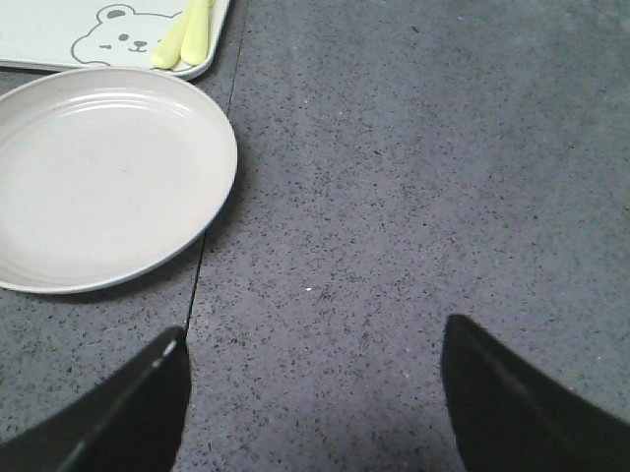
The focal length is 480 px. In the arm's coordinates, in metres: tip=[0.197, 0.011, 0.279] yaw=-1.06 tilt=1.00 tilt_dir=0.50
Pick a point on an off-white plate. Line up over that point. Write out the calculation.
Off-white plate: pixel (97, 176)
Going straight down, the gripper lands: below the picture
Error right in the picture ≈ -0.157 m
Error up in the picture ≈ 0.198 m
Picture right, in the arm's axes = (cos(yaw), sin(yaw)) = (cos(-1.06), sin(-1.06)) = (0.489, -0.872)
Picture up, in the arm's axes = (-sin(yaw), cos(yaw)) = (0.872, 0.489)
Move = error right · picture right + error up · picture up = -0.157 · (0.489, -0.872) + 0.198 · (0.872, 0.489) = (0.096, 0.234) m
Goal = tip + move = (0.197, 0.011) + (0.096, 0.234) = (0.293, 0.245) m
Distance to move = √(0.096² + 0.234²) = 0.253 m
Lined up before the move (within 0.02 m)? 0.253 ≥ 0.02, so no
